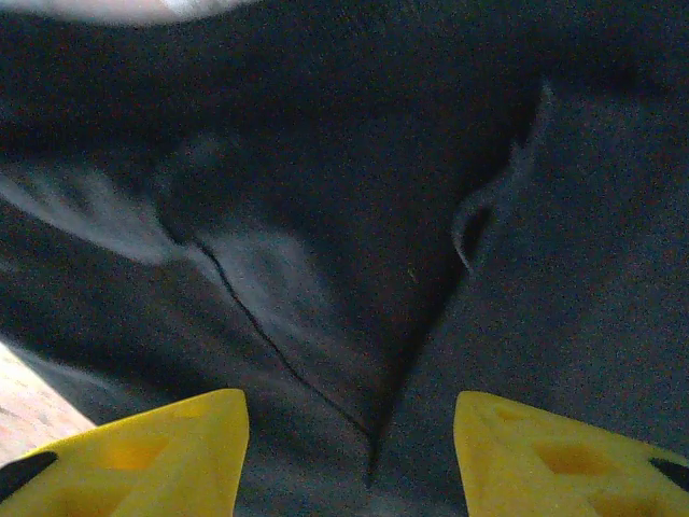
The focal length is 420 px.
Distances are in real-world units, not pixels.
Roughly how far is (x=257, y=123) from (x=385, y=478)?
150 millimetres

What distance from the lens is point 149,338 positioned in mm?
141

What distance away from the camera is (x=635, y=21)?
0.400 ft

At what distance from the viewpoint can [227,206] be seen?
0.124 meters

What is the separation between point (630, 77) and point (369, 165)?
85mm

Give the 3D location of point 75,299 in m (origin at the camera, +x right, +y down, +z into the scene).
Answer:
(-0.088, 0.014, 0.135)

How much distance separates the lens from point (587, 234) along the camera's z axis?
0.145 metres

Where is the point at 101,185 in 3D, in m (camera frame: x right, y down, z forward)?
(-0.067, -0.020, 0.114)

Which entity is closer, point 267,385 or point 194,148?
point 194,148

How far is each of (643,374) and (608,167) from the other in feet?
0.308

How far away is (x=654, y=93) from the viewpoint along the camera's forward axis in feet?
0.423

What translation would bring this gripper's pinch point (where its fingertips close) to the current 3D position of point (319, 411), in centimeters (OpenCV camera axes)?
(-1.1, 2.5, 6.8)

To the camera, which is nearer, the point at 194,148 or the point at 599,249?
the point at 194,148

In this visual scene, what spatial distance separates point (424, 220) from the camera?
13.6 cm

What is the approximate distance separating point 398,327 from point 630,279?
0.290ft

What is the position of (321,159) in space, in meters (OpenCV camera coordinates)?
(-0.007, -0.029, 0.125)

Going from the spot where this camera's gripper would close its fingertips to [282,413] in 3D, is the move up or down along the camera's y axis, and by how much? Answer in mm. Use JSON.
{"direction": "down", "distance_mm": 25}

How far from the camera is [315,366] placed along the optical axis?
0.497ft

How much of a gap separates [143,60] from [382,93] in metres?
0.066

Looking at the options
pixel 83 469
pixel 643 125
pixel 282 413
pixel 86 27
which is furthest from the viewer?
pixel 282 413

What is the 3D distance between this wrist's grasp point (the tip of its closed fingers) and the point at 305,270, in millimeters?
53

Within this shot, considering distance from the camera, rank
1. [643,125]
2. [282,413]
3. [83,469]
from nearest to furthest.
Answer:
[83,469] → [643,125] → [282,413]

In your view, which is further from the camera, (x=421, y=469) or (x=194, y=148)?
(x=421, y=469)

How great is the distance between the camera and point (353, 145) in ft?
0.410

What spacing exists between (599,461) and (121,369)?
0.140 m

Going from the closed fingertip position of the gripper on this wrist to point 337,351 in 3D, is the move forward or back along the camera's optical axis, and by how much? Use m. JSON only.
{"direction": "forward", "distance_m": 0.056}

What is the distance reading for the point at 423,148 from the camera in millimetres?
128
